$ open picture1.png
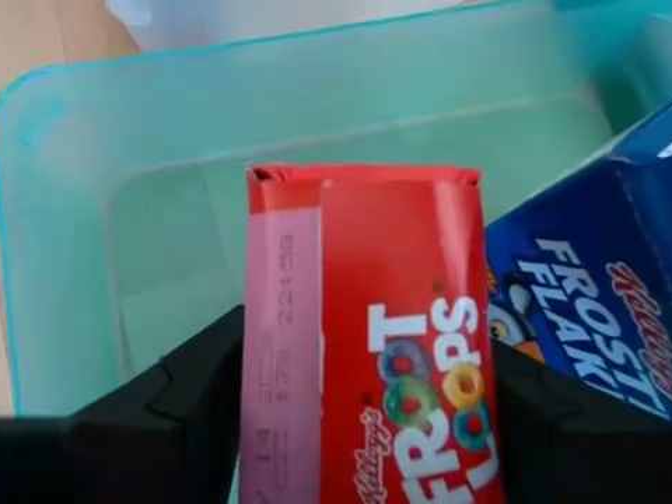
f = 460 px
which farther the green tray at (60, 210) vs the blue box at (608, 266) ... the green tray
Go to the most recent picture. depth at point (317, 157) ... 20.6 cm
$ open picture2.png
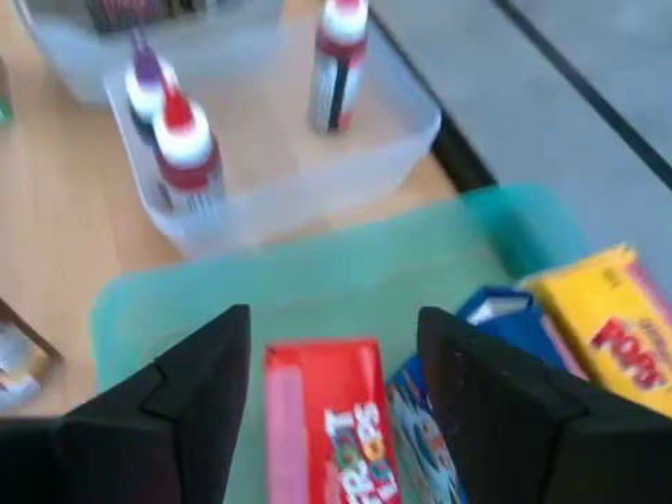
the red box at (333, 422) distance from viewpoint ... 13.7 cm
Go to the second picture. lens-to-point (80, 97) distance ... 32.8 cm
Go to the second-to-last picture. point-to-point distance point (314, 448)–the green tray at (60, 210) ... 13.9 cm
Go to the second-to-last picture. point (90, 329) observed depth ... 16.7 cm
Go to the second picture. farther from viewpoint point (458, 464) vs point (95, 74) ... point (95, 74)
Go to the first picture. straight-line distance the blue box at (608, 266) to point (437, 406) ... 5.2 cm
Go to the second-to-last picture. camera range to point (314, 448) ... 6.3 cm
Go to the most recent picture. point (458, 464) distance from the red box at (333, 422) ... 5.5 cm
